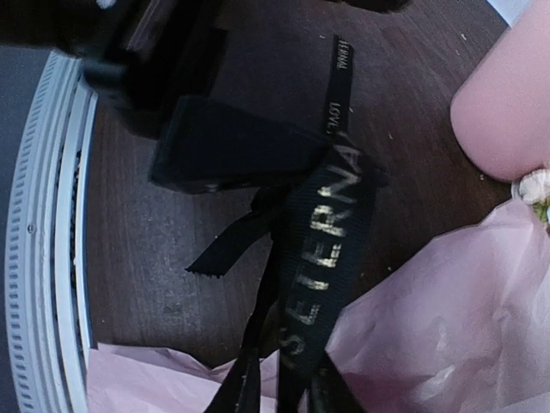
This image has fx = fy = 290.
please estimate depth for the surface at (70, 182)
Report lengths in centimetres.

25.9 centimetres

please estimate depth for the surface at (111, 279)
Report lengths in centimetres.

22.8 centimetres

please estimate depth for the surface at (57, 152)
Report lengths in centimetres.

27.1 centimetres

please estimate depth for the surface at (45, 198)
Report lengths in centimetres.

25.2 centimetres

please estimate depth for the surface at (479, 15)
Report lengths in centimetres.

36.5 centimetres

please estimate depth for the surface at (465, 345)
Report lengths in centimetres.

14.2 centimetres

